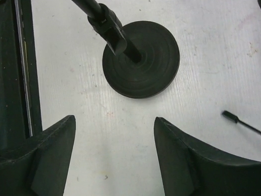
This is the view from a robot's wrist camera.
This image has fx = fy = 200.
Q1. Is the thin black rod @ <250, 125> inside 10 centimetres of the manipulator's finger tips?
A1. No

